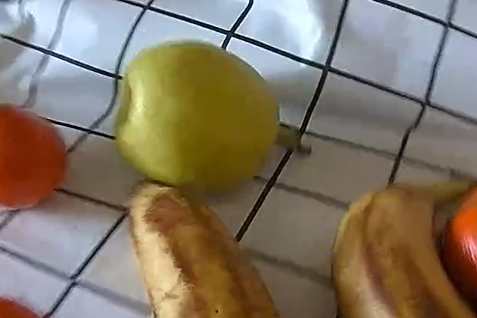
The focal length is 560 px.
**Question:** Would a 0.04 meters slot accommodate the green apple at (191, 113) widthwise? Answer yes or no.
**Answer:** no

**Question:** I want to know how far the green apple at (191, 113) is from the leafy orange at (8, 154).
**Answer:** 0.073 meters

